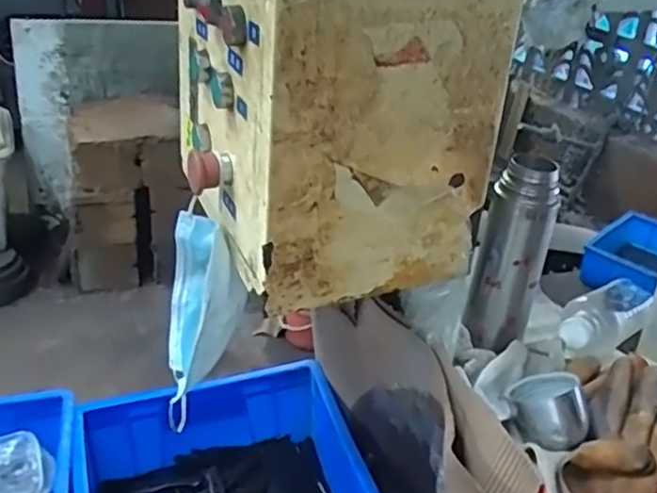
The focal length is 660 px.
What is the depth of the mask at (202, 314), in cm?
60.1
